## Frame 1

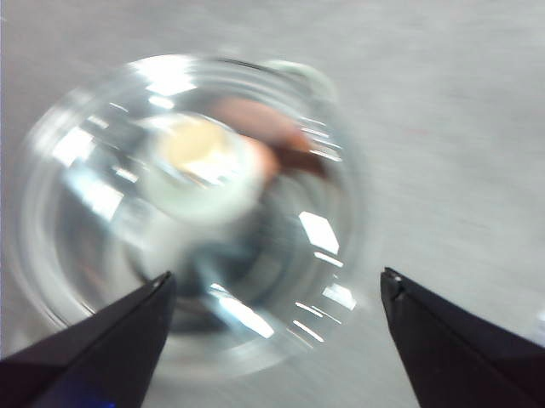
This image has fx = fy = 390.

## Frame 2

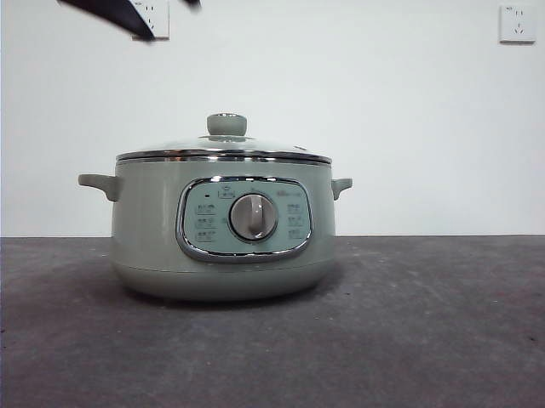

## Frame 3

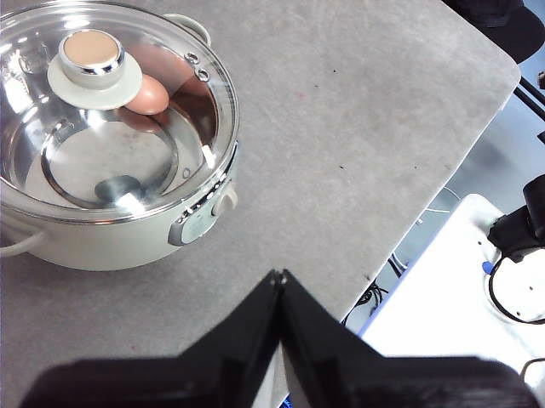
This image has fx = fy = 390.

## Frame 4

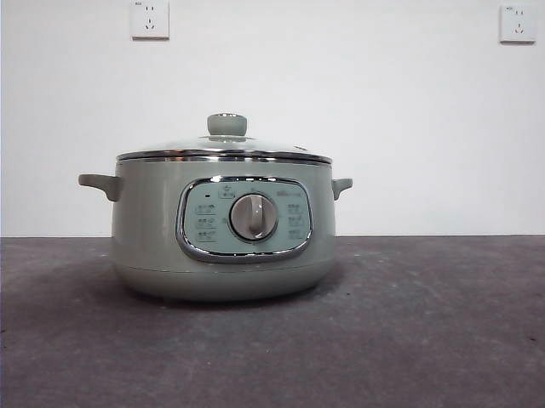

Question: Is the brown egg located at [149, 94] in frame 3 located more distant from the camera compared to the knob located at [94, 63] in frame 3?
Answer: yep

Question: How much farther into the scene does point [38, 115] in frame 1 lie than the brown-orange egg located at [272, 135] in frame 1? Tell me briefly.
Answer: Roughly 93 mm farther from the camera.

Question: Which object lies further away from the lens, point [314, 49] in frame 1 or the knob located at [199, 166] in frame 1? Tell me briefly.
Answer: Looks like point [314, 49] in frame 1.

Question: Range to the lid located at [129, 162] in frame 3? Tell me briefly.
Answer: About 440 mm.

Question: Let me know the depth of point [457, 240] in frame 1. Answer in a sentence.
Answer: It's roughly 434 mm from the lens.

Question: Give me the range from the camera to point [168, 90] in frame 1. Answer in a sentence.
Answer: It's about 321 mm away.

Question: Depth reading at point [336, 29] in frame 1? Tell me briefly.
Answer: About 551 mm from the camera.

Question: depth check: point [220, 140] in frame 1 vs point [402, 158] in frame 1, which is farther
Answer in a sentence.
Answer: It would be point [402, 158] in frame 1.

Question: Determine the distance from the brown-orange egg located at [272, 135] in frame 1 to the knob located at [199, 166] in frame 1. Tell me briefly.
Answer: ~135 mm

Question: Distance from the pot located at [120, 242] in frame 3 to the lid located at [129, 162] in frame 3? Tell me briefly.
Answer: Straight line: 144 mm.

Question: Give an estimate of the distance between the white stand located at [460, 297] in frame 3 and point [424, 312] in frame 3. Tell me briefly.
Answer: Best guess: 61 mm.

